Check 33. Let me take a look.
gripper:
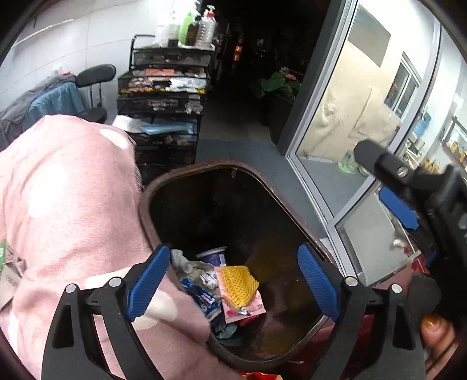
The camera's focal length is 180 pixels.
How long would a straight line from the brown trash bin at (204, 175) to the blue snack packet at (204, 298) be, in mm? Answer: 240 millimeters
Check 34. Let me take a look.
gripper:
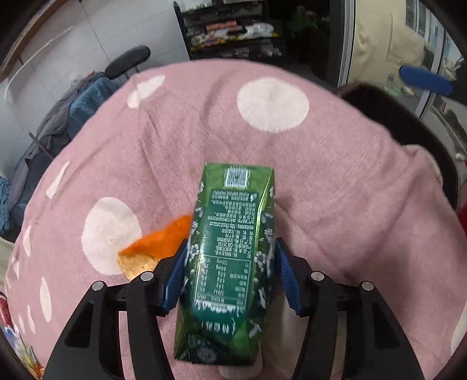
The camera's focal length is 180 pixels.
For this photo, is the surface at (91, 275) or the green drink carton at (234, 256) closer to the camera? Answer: The green drink carton at (234, 256)
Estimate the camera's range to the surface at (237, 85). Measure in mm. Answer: 148 millimeters
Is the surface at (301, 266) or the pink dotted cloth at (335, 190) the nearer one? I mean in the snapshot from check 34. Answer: The surface at (301, 266)
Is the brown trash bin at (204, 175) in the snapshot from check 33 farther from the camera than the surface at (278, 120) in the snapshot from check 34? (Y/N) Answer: Y
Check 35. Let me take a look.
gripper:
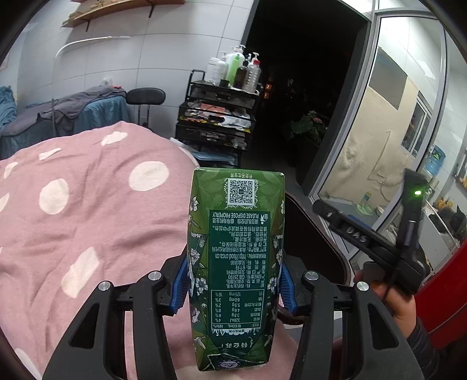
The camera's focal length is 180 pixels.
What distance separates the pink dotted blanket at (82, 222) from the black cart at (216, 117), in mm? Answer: 613 millimeters
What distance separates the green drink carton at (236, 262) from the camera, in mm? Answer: 80 millimeters
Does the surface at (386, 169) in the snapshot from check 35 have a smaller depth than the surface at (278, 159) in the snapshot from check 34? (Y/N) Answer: N
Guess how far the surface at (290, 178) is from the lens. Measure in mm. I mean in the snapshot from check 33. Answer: 1433 millimeters
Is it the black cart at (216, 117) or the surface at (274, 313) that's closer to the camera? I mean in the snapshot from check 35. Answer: The surface at (274, 313)
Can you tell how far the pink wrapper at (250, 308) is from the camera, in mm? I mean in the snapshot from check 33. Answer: 342 millimeters
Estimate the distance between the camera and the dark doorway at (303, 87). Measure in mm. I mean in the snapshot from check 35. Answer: 2441 millimeters
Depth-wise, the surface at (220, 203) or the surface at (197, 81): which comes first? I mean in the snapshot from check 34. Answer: The surface at (220, 203)
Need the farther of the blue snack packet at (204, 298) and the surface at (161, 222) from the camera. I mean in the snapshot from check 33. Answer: The blue snack packet at (204, 298)
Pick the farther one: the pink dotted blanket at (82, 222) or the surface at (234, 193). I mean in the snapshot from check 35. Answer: The pink dotted blanket at (82, 222)
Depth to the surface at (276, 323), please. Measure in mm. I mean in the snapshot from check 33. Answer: 297 millimeters
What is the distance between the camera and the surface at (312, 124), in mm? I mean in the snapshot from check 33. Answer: 1355 millimeters
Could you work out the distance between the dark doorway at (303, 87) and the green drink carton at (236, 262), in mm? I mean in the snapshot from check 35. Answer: 3213 millimeters
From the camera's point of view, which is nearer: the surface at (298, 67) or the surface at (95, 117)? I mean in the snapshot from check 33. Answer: The surface at (95, 117)
